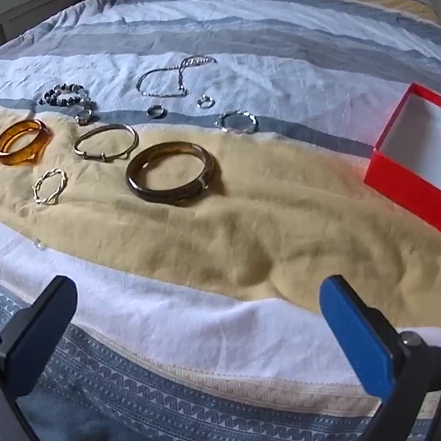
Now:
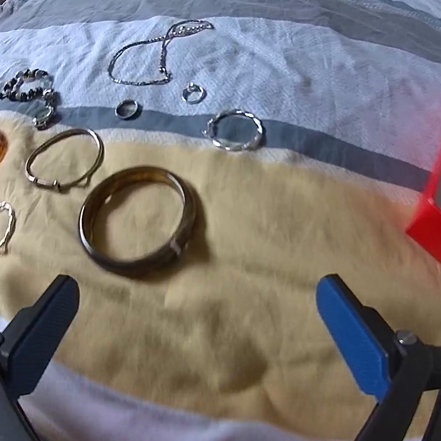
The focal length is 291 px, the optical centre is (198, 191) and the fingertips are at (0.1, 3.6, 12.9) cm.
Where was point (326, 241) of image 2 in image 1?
[304, 180]
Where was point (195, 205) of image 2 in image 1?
[213, 160]
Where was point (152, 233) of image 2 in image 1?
[182, 179]
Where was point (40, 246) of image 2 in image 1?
[93, 191]
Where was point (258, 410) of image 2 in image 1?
[271, 295]
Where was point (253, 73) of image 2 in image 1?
[248, 90]
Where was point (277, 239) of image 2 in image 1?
[270, 178]
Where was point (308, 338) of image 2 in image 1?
[299, 237]
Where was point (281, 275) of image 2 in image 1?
[275, 198]
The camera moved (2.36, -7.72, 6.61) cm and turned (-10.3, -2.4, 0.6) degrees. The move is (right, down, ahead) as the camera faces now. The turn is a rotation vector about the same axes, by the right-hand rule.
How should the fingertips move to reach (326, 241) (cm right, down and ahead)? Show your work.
Same point in image 1: (304, 180)
Lens distortion: noticeable, but triangulation still works here
With the camera's turn undone = (304, 180) rotated by (10.3, 2.4, -0.6) degrees = (320, 125)
Parallax in y = 125 - 241 = -116 px
Pixels from centre = 125 - 191 = -66 px
Depth = (focal length × move down - pixels from centre × move ahead) / parallax = (291 × (-7.72) - (-66) × 6.61) / (-116) = (-2246.52 - (-436.26)) / (-116) = -1810.26 / (-116) = 15.6 cm
Right of the camera ≈ 7.5 cm
Down from the camera ≈ 2.9 cm
From the fingertips = (right, down, depth) - fingertips = (7.5, 2.9, 15.6) - (0.1, 3.6, 12.9) = (7.4, -0.7, 2.7) cm
Between the fingers? no
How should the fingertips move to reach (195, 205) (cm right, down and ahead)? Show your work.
Same point in image 1: (213, 160)
Lens distortion: small
With the camera's turn undone = (213, 160) rotated by (10.3, 2.4, -0.6) degrees = (225, 105)
Parallax in y = 105 - 205 = -100 px
Pixels from centre = 105 - 191 = -86 px
Depth = (focal length × move down - pixels from centre × move ahead) / parallax = (291 × (-7.72) - (-86) × 6.61) / (-100) = (-2246.52 - (-568.46)) / (-100) = -1678.06 / (-100) = 16.8 cm
Right of the camera = (x - centre x) × depth / focal length = (195 - 198) × 16.8 / 291 = -0.2 cm
Down from the camera = (y - centre y) × depth / focal length = (205 - 191) × 16.8 / 291 = 0.8 cm
From the fingertips = (right, down, depth) - fingertips = (-0.2, 0.8, 16.8) - (0.1, 3.6, 12.9) = (-0.3, -2.8, 3.9) cm
Between the fingers? no
